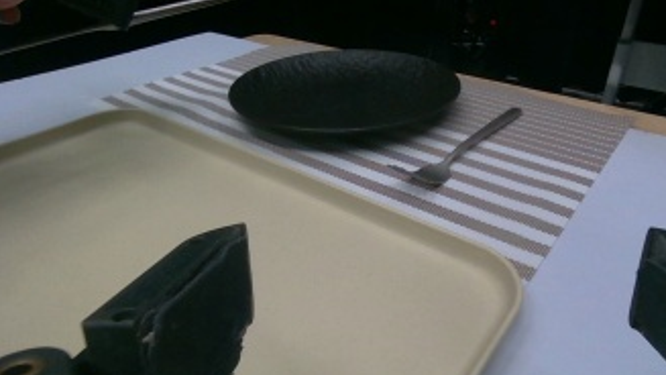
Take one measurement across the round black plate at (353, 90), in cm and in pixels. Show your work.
True span ≈ 20.3 cm
Edges: (229, 99), (458, 84)
Span in the image = √((458 − 229)² + (99 − 84)²) = 229 px
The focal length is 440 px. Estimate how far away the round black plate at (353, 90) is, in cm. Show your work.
Distance = focal length × true span / span in the image = 440 × 20.3 / 229 = 39.0 cm
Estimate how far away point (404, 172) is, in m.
0.316
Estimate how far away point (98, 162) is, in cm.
32.7
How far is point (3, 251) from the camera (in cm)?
24.8
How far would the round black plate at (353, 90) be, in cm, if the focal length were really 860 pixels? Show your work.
Distance = focal length × true span / span in the image = 860 × 20.3 / 229 = 76.2 cm
